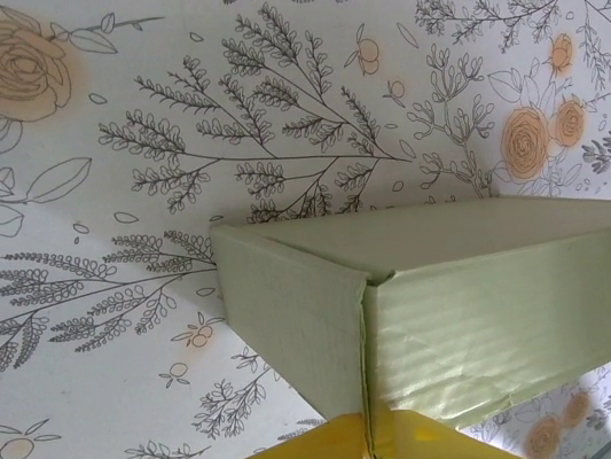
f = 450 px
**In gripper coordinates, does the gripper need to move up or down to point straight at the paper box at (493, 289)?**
up

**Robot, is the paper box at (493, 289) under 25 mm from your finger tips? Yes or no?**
no

